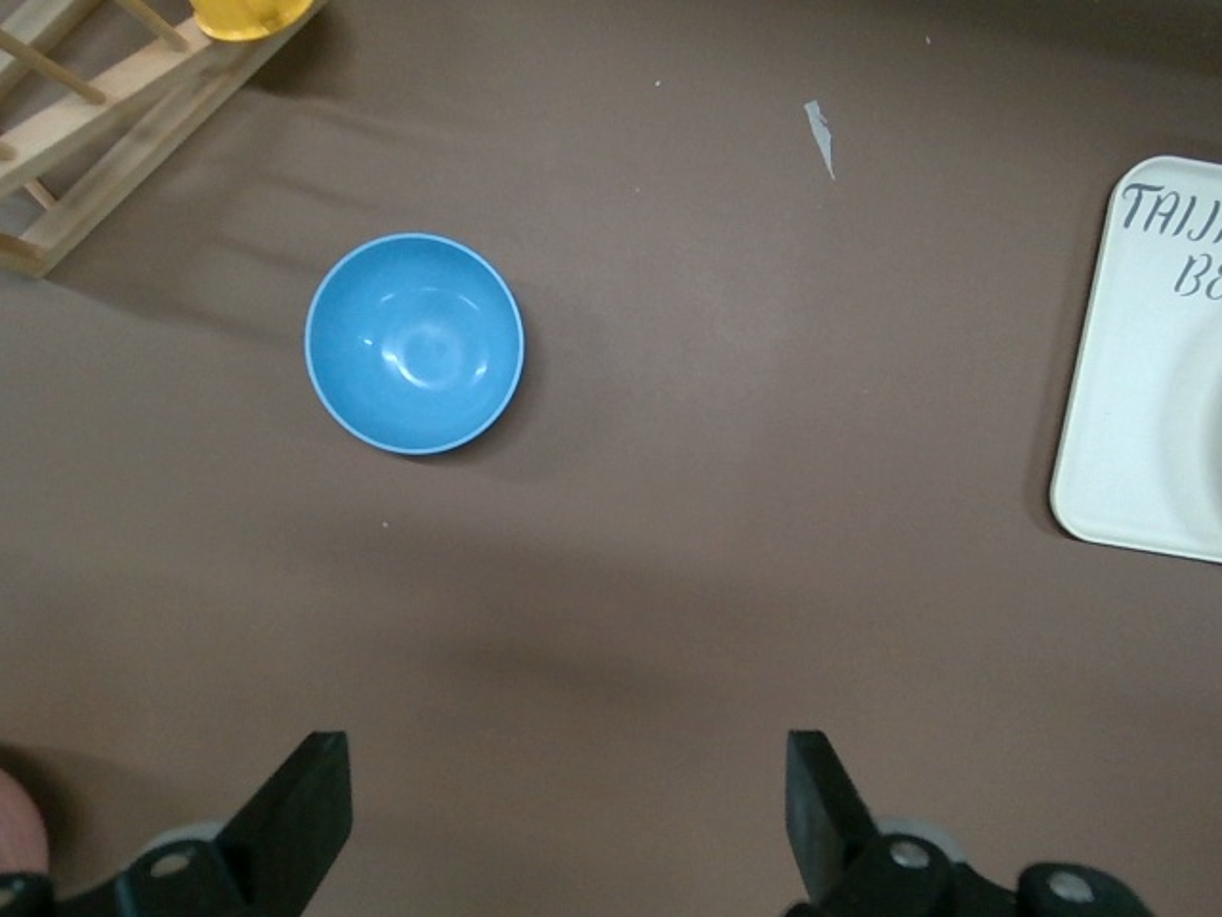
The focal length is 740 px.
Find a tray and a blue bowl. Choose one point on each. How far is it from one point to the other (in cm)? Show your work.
Tray: pixel (1146, 381), depth ≈ 51.2 cm
Blue bowl: pixel (415, 346), depth ≈ 49.7 cm
Difference across the image ≈ 50.6 cm
Depth difference = 51.2 - 49.7 = 1.5 cm
Straight-line distance = √(difference across the image² + depth difference²) = √(50.6² + 1.5²) = 50.6 cm
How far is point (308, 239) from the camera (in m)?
0.497
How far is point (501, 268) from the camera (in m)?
0.501
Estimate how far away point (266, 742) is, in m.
0.521
